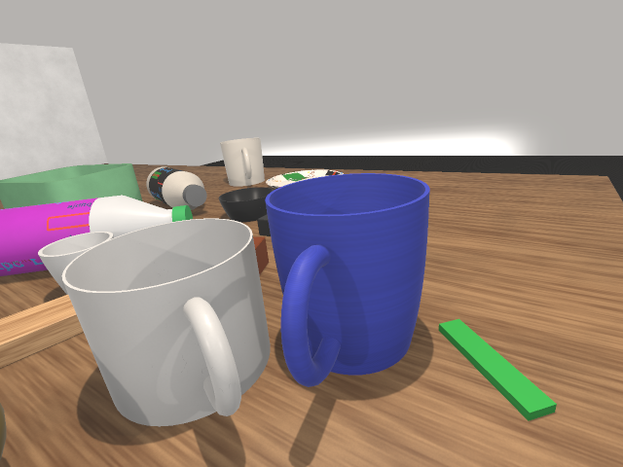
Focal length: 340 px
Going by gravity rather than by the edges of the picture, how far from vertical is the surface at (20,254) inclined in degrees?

7

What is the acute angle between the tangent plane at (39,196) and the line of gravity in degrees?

0

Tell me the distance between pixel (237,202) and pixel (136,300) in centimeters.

29

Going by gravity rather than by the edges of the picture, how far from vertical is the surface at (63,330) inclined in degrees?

0

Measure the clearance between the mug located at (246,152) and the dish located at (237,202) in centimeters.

13

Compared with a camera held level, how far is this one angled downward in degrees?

21

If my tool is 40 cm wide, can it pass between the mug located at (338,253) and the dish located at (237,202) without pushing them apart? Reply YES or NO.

NO

